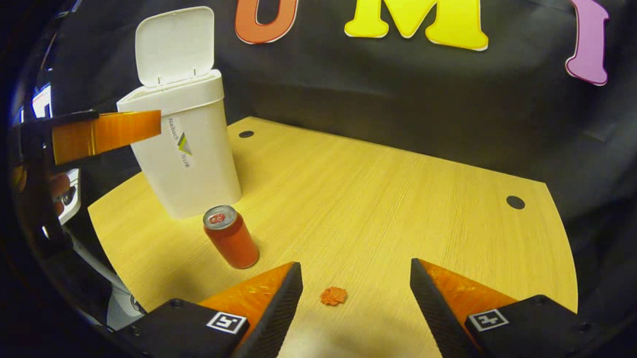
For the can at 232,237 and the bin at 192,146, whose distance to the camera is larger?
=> the bin
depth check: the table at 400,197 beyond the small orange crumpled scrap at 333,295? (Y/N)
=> Y
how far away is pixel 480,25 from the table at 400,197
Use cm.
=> 49.7 cm
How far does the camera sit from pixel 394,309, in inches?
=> 10.5 in
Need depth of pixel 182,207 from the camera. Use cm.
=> 42.0 cm
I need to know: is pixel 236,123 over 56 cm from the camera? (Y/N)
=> Y
